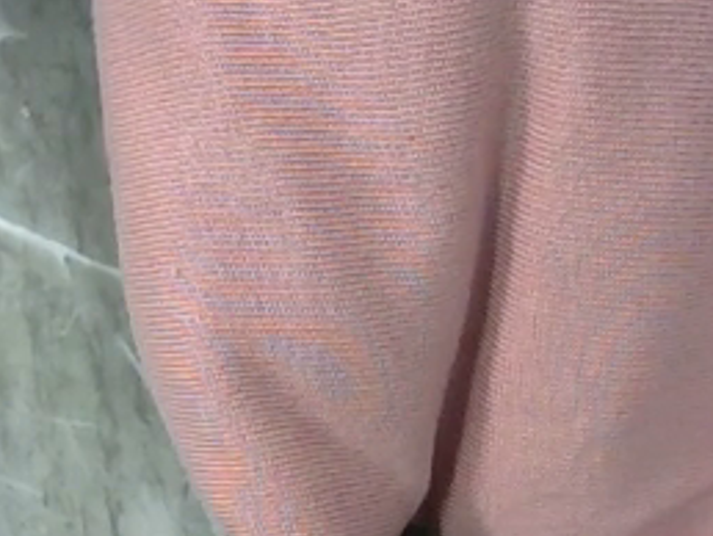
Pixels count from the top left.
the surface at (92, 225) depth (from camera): 218 millimetres
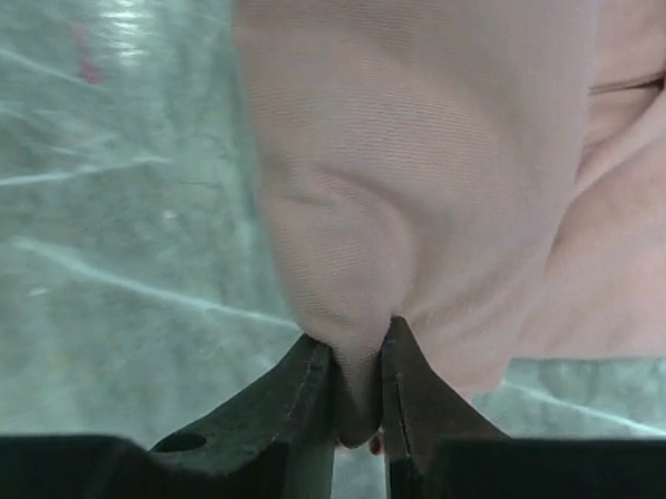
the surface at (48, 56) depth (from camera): 171 millimetres
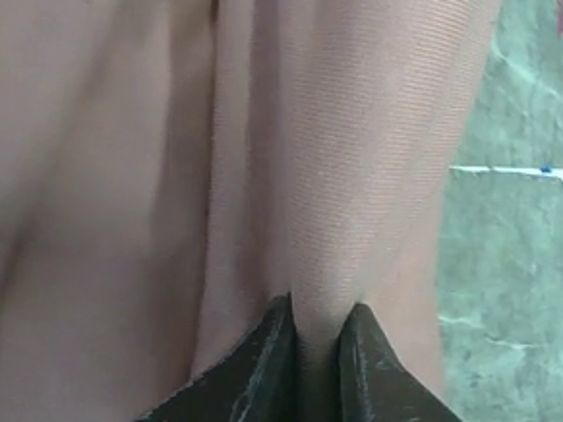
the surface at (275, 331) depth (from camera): 123 millimetres
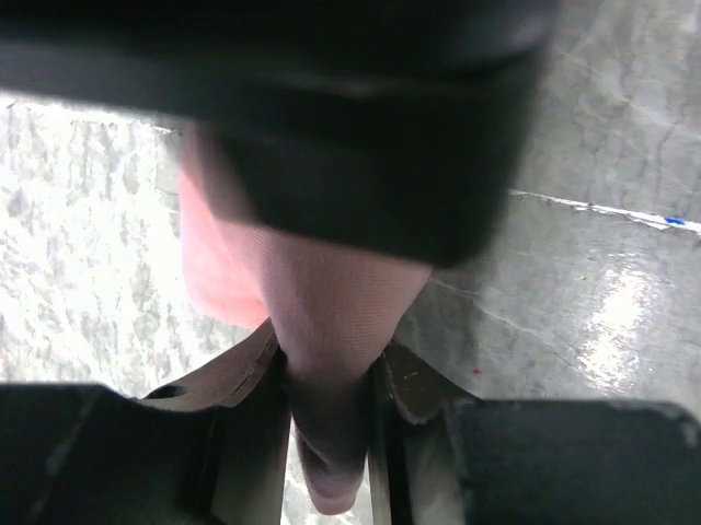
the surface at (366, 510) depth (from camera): 165 millimetres
